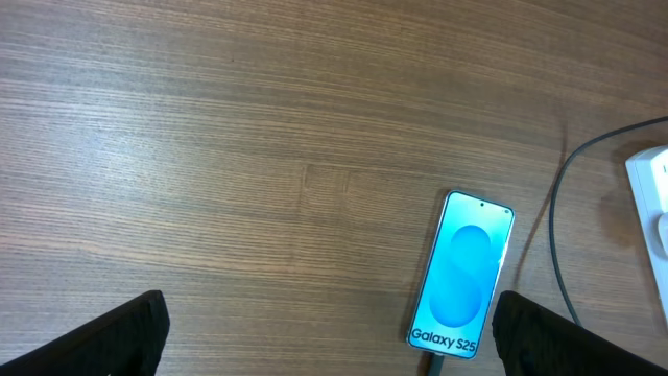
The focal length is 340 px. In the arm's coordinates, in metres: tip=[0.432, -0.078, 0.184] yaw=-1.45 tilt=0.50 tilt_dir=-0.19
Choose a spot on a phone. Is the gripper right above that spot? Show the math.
Phone: pixel (470, 247)
Going straight down, the gripper lands at: (294, 231)
Offset right in the image ≈ 0.159 m
Offset up in the image ≈ -0.014 m
Image right, in the arm's axes = (cos(yaw), sin(yaw)) = (cos(-1.45), sin(-1.45)) = (0.121, -0.993)
Image up, in the arm's axes = (-sin(yaw), cos(yaw)) = (0.993, 0.121)
Move = offset right · image right + offset up · image up = 0.159 · (0.121, -0.993) + (-0.014) · (0.993, 0.121) = (0.005, -0.160) m
Target = tip + move = (0.432, -0.078) + (0.005, -0.160) = (0.437, -0.238) m
Length of the move = √(0.005² + (-0.160)²) = 0.160 m
Lined up (within 0.02 m)? 0.160 ≥ 0.02, so no
